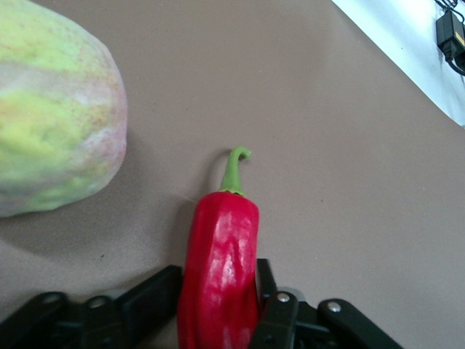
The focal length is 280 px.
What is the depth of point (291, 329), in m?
0.091
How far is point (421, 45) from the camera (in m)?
0.509
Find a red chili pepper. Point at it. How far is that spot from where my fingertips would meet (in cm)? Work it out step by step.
Where the fingertips would meet: pixel (217, 284), depth ≈ 16.4 cm
Red chili pepper: pixel (219, 302), depth ≈ 12.5 cm
Forward = object depth − fingertip depth = 12.5 − 16.4 = -3.9 cm
Right of the fingertips ≈ 0.3 cm
Down from the fingertips ≈ -0.7 cm
Distance = √(forward² + right² + down²) = √((-3.9)² + 0.3² + (-0.7)²) = 4.0 cm
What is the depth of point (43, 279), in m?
0.120
